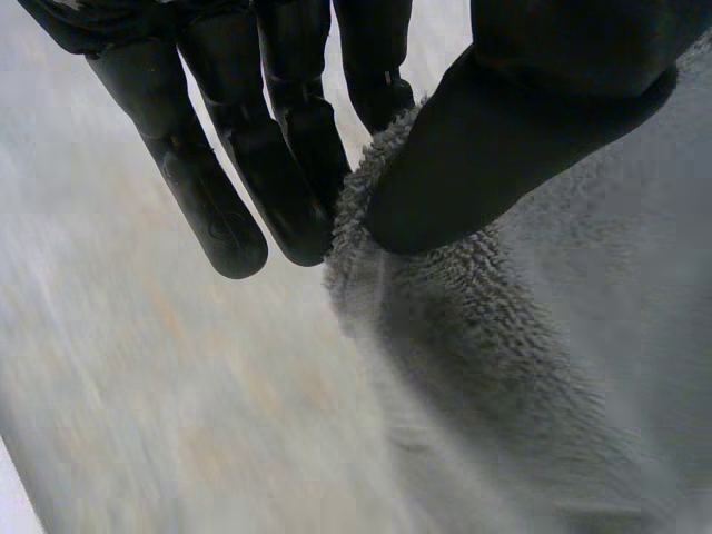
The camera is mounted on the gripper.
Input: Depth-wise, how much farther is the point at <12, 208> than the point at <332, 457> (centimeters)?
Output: ~7.9cm
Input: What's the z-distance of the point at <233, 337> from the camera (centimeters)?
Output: ~54.1cm
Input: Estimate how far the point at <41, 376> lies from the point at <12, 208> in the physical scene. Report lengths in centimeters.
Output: ~23.4cm
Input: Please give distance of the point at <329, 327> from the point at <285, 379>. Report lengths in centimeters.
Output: ~8.3cm
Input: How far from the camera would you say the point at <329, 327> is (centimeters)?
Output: ~54.8cm
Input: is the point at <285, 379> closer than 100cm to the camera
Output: Yes
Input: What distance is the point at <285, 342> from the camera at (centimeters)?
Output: ~54.1cm
